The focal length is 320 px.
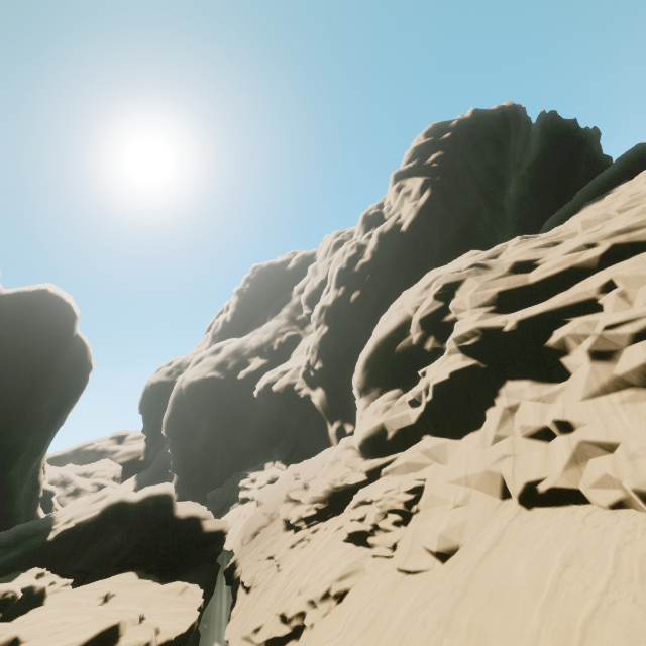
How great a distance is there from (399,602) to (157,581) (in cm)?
1397

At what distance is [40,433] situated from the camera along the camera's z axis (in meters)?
31.8

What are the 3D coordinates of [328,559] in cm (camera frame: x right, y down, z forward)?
(26, 1089, 1487)

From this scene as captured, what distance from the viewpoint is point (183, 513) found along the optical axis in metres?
22.7

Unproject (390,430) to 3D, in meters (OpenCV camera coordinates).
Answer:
(4.11, 6.58, 19.78)

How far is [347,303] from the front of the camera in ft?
143

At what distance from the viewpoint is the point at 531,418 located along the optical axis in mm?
11945

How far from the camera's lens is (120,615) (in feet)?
35.0

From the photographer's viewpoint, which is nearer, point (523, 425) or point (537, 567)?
point (537, 567)

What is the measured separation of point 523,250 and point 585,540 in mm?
13934

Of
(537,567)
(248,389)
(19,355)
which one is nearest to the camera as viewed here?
(537,567)

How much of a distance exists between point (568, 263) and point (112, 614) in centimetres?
2192

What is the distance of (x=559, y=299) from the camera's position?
42.4 ft

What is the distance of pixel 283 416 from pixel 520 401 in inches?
1637

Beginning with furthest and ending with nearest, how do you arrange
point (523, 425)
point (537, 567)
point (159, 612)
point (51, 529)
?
point (51, 529) > point (159, 612) > point (523, 425) > point (537, 567)

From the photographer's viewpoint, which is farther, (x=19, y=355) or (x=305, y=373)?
(x=305, y=373)

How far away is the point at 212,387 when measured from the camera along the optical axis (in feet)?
212

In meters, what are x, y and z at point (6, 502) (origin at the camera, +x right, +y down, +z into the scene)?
(-29.64, 16.78, 30.25)

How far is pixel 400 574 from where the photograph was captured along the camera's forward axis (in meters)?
12.0

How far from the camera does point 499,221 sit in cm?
3962

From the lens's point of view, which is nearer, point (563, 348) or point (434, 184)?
point (563, 348)

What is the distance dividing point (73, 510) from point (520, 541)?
2674 cm

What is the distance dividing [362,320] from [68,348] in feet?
106
